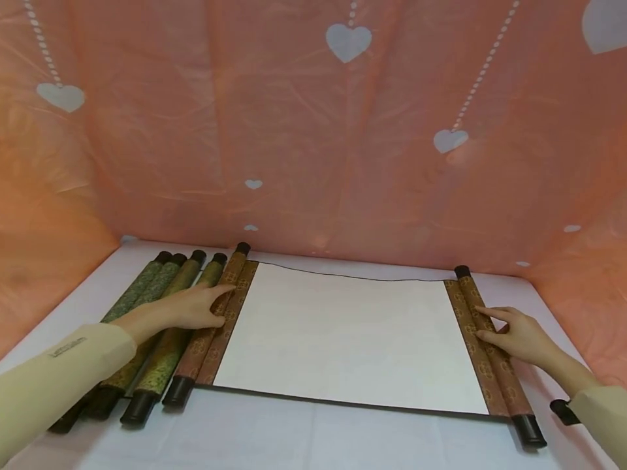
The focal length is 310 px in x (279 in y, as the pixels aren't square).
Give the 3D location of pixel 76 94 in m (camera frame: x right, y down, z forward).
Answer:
(-0.357, -0.236, 0.478)

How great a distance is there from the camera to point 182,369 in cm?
47.6

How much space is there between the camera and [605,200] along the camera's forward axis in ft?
1.673

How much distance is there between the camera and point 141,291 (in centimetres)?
60.5

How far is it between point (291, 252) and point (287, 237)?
0.064 metres

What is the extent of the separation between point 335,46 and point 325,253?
48.2 centimetres

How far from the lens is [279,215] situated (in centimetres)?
64.7

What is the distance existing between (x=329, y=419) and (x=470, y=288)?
407 mm

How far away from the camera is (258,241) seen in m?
0.740

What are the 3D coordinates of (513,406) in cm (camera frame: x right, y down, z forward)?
(30.3, 28.9, 45.9)

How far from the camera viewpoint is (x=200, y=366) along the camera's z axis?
1.600ft

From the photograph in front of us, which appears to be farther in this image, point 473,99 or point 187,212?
point 187,212

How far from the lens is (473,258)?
29.40 inches

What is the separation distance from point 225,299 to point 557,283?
2.355ft

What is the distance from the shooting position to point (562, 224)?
57.7cm

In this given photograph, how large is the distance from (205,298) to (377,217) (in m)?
0.375

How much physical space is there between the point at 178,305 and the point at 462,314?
52.2 centimetres

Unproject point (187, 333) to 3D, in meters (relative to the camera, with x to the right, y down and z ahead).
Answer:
(-0.214, 0.186, 0.533)

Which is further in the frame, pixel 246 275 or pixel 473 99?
pixel 246 275

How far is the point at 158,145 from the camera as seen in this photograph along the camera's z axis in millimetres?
532
